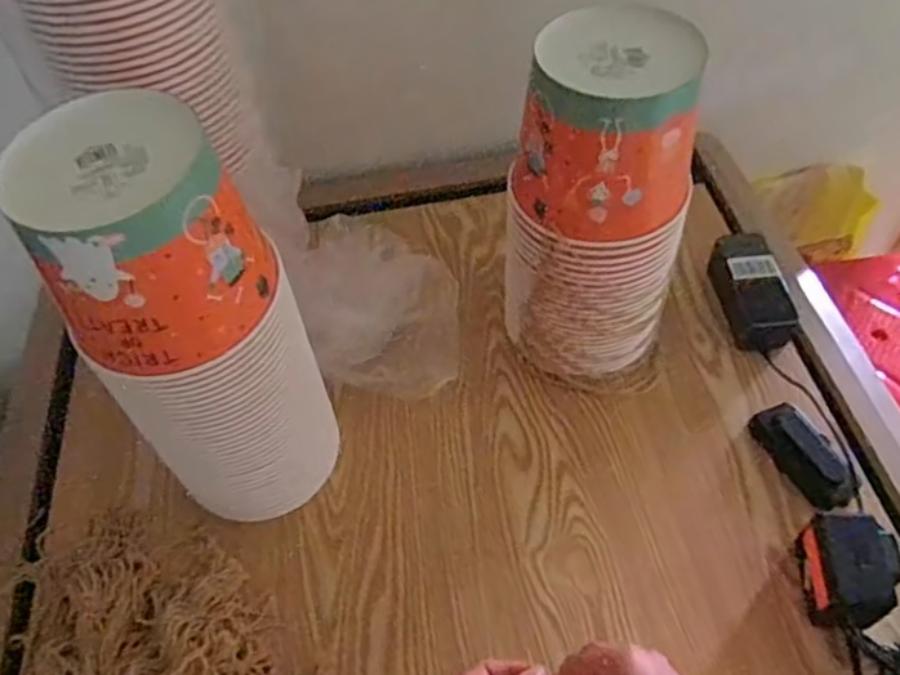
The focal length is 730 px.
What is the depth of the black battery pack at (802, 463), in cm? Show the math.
Edges: (761, 410), (849, 503)
Actual size ≈ 12.1 cm
Size in the image = √((849 − 761)² + (503 − 410)²) = 128 px
Depth = focal length × actual size / size in the image = 730 × 12.1 / 128 = 69.0 cm
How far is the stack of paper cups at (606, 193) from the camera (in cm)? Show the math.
Edges: (621, 4), (576, 382)
Actual size ≈ 35.1 cm
Size in the image = √((621 − 576)² + (382 − 4)²) = 381 px
Depth = focal length × actual size / size in the image = 730 × 35.1 / 381 = 67.3 cm
